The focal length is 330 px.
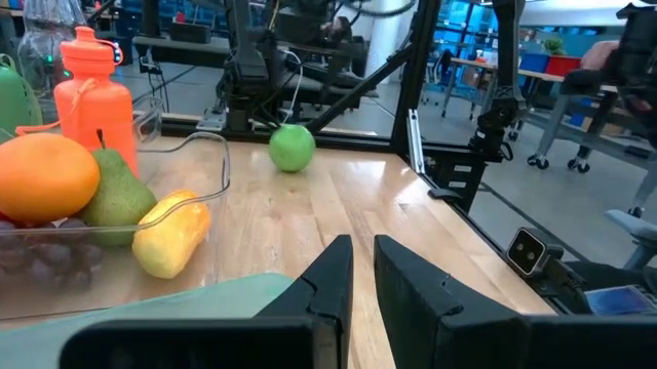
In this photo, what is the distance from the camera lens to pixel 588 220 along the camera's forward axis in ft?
9.024

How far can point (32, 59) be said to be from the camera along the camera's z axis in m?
0.387

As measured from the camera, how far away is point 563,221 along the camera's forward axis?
265.3 centimetres

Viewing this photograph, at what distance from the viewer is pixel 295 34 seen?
0.490 metres

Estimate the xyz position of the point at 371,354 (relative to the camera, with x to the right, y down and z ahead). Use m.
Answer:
(0.033, 0.137, 0.273)

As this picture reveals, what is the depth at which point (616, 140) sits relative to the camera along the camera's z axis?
11.870 ft

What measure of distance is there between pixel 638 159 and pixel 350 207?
13.630 ft

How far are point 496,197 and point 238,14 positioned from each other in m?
2.869

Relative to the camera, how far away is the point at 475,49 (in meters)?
4.998

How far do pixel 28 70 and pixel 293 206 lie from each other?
0.358 metres

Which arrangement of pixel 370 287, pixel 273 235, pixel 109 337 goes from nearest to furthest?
pixel 109 337
pixel 370 287
pixel 273 235

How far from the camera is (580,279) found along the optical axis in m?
0.348

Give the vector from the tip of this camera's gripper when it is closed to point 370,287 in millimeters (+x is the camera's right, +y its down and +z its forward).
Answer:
(30, 84, 237)

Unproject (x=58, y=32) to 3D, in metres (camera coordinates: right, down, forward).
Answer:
(-0.318, -0.182, 0.384)

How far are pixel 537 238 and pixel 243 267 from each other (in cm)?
33.2

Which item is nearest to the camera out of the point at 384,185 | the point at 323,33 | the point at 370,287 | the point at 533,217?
the point at 370,287

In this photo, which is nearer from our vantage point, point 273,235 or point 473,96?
point 273,235

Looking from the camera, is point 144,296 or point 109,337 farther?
point 144,296

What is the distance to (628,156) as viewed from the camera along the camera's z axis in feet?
11.052

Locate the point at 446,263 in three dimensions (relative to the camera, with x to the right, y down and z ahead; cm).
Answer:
(14.0, 9.2, 40.5)

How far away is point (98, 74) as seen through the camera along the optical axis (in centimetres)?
36.5

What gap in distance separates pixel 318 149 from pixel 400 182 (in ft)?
0.676

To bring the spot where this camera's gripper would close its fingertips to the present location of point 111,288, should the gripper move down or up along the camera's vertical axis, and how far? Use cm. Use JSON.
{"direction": "down", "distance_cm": 7.0}

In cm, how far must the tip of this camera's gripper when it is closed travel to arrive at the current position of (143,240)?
25.1

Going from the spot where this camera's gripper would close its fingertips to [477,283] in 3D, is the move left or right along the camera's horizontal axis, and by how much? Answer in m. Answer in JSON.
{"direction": "right", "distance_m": 0.157}

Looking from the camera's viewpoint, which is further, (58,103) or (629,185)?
(629,185)
